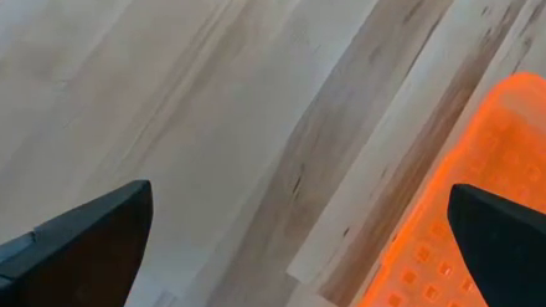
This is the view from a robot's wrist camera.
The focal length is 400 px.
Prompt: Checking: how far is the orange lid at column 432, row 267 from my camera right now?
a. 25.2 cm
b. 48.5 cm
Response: a

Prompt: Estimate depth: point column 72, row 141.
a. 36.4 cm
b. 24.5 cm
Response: b

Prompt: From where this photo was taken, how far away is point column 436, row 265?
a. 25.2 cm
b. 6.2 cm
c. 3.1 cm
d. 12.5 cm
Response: a

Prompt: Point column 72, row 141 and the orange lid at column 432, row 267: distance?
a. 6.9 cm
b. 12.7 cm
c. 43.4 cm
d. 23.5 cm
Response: d

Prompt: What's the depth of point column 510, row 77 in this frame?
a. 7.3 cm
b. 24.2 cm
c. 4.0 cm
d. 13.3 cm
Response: b

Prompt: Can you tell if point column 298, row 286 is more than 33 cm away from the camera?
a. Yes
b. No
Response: b

